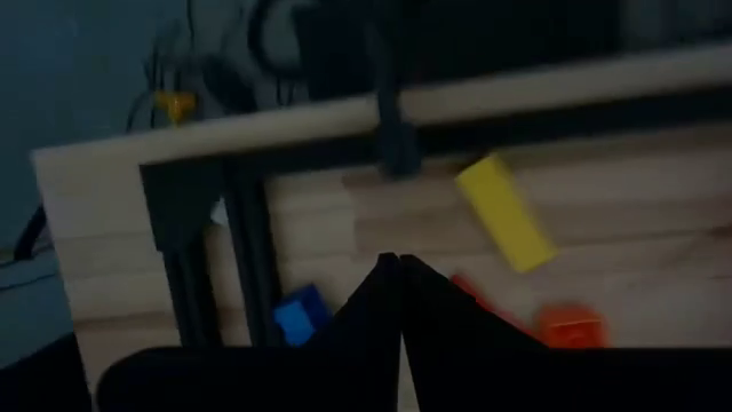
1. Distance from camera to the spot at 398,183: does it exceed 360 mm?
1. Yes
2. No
2. No
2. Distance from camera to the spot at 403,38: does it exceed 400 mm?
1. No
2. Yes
1. No
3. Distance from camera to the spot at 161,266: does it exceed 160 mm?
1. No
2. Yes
2. Yes
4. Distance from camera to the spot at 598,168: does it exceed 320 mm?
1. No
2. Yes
1. No
